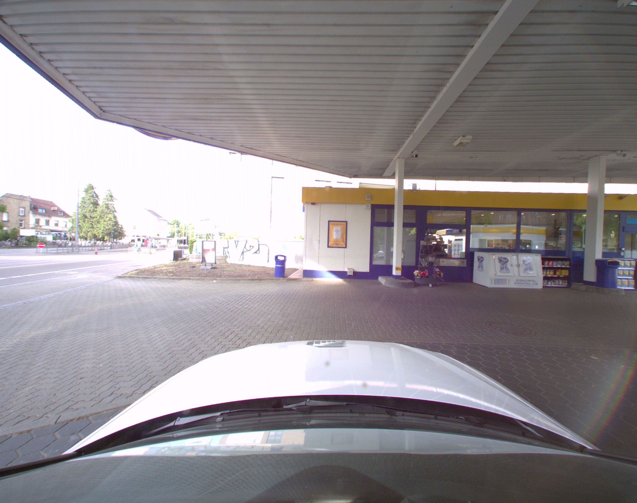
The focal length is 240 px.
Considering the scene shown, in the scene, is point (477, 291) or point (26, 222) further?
point (26, 222)

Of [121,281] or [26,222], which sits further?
[26,222]

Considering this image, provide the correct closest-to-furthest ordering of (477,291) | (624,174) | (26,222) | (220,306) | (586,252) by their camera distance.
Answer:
(220,306), (477,291), (586,252), (624,174), (26,222)

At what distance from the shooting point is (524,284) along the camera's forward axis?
8.22 m

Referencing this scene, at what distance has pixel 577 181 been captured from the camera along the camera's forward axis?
1051 centimetres

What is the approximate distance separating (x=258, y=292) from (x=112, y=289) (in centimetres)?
554

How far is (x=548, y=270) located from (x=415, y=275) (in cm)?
499

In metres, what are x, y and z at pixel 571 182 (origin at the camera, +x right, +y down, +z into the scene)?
(11.00, -2.95, 10.58)

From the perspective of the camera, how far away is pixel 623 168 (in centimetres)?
939

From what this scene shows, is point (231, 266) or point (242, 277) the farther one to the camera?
point (231, 266)

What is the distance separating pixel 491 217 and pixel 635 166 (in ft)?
15.7

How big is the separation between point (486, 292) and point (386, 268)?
10.7 ft

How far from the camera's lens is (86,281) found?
1032cm

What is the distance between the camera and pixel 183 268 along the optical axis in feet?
43.6

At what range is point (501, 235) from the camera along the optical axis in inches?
543

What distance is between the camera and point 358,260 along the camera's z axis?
367 inches

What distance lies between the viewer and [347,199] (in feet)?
30.3

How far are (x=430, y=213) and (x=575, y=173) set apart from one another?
5.98 metres

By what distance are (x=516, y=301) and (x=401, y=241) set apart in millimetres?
4023

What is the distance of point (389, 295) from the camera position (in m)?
6.86

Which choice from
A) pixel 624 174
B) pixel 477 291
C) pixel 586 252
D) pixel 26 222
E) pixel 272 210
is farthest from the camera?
pixel 26 222

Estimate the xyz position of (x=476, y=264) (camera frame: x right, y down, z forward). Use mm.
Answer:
(5772, 550, 8953)

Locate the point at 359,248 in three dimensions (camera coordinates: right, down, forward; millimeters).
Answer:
(1437, -62, 9333)
